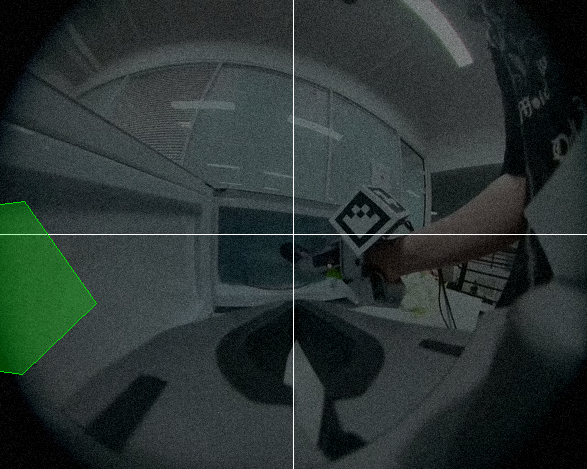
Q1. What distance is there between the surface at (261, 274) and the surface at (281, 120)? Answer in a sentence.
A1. As the crow flies, the surface at (261, 274) to the surface at (281, 120) is 1.13m.

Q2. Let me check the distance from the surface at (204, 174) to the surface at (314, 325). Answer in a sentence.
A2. A string stretched from the surface at (204, 174) to the surface at (314, 325) would measure 1.03m.

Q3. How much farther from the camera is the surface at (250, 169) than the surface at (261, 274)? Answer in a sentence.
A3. The surface at (250, 169) sits deeper in the scene than the surface at (261, 274), by 0.50m.

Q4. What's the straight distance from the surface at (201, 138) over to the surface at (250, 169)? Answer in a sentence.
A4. The direct distance between the surface at (201, 138) and the surface at (250, 169) works out to 0.43m.

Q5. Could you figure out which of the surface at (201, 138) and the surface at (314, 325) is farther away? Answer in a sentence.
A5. Between the surface at (314, 325) and the surface at (201, 138), the one that lies farther from the camera is the surface at (201, 138).

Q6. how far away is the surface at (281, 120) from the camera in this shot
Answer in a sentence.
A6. From the lens, the surface at (281, 120) is about 0.91m away.

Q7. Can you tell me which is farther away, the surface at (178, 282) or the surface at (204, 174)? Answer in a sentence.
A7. Between the surface at (204, 174) and the surface at (178, 282), the one that lies farther from the camera is the surface at (204, 174).

